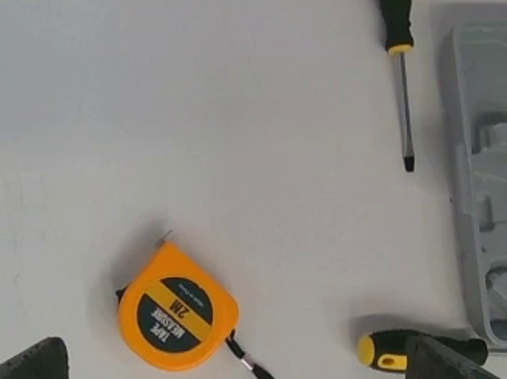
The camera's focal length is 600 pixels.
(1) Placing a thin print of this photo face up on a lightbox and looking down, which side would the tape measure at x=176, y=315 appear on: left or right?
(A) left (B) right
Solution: (A) left
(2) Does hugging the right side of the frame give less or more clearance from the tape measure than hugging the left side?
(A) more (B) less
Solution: (A) more
